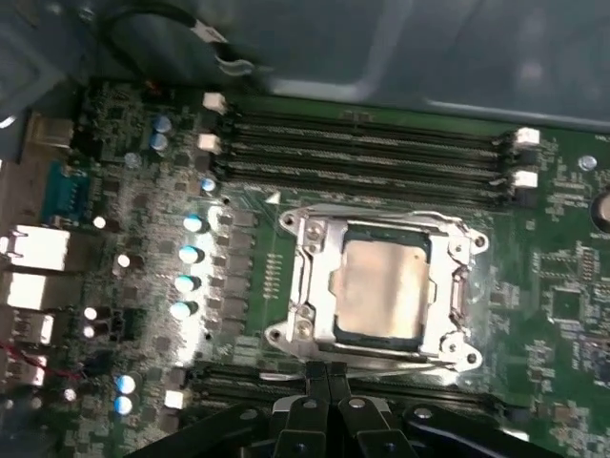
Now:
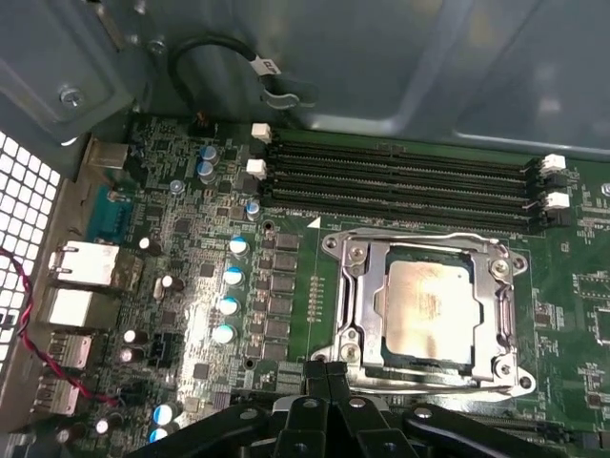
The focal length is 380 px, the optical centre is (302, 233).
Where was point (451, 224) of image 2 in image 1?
[414, 200]
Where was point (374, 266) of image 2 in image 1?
[330, 245]
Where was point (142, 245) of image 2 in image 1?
[98, 225]
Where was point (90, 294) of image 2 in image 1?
[44, 278]
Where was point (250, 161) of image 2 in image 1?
[202, 136]
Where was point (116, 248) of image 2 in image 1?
[67, 233]
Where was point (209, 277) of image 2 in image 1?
[168, 253]
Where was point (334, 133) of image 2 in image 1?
[297, 98]
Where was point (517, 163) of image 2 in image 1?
[490, 134]
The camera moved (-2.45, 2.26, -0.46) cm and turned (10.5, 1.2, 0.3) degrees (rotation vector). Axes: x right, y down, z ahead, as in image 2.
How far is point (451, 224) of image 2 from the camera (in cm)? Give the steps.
In image 1: (414, 200)
Lens distortion: small
Corrected for the turn = (414, 200) rotated by (-10.5, -1.2, -0.3) degrees = (405, 269)
Shift in x = 405 - 451 = -46 px
Pixels from centre = 405 - 302 = 103 px
Depth = (focal length * move right - pixels from centre * move ahead) / shift = (380 * (-2.45) - 103 * (-0.46)) / (-46) = (-931 - (-47.38)) / (-46) = -883.62 / (-46) = 19.2 cm
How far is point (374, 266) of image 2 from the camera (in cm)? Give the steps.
In image 1: (330, 245)
Lens distortion: small
Corrected for the turn = (330, 245) rotated by (-10.5, -1.2, -0.3) degrees = (323, 316)
Shift in x = 323 - 374 = -51 px
Pixels from centre = 323 - 302 = 21 px
Depth = (focal length * move right - pixels from centre * move ahead) / shift = (380 * (-2.45) - 21 * (-0.46)) / (-51) = (-931 - (-9.66)) / (-51) = -921.34 / (-51) = 18.1 cm
